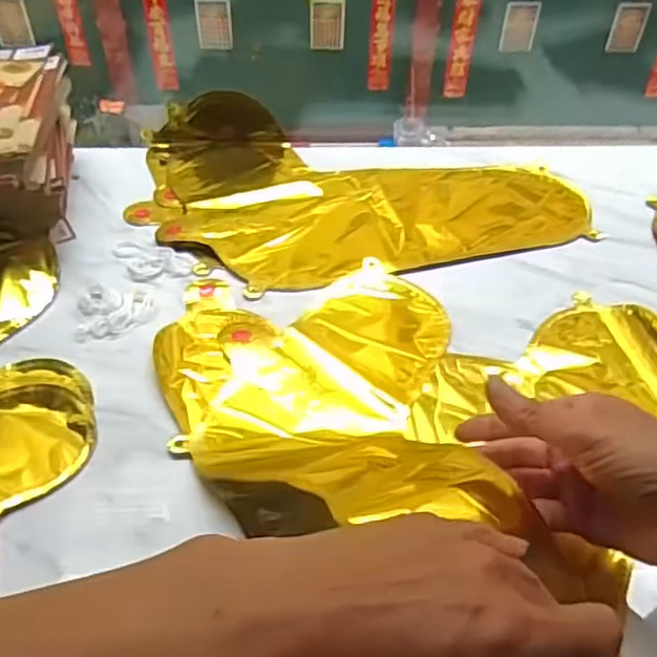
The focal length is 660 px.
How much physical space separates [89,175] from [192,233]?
0.15m

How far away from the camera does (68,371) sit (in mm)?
496

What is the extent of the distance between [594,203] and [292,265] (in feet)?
1.04

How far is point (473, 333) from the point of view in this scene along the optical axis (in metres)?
0.54

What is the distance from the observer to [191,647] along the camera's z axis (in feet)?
0.70

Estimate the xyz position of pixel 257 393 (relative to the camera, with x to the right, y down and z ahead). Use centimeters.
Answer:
(-5.2, 4.8, 49.2)

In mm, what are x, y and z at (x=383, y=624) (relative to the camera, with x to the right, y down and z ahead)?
(19, 103, 230)

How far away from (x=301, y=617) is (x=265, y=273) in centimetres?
38.4

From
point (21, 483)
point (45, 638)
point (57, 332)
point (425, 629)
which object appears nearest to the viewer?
point (45, 638)

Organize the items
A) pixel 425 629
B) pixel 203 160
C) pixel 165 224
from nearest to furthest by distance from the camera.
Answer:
pixel 425 629
pixel 165 224
pixel 203 160

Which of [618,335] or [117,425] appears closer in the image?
[117,425]

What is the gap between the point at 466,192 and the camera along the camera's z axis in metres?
0.68

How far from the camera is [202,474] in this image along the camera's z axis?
43.7 cm

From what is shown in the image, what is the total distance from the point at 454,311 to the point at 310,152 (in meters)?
0.30

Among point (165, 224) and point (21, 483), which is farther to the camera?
point (165, 224)

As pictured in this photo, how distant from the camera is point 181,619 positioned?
21.4 centimetres

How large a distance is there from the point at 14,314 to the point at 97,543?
0.716 feet

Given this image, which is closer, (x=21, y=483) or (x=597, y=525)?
(x=597, y=525)

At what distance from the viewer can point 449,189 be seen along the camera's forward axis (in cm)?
67.9

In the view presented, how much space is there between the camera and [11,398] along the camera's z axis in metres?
0.47

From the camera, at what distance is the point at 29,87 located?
1.902 ft

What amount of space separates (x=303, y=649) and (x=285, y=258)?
40.4cm

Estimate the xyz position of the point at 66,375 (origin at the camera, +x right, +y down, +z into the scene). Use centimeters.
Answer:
(-19.3, 3.4, 49.1)
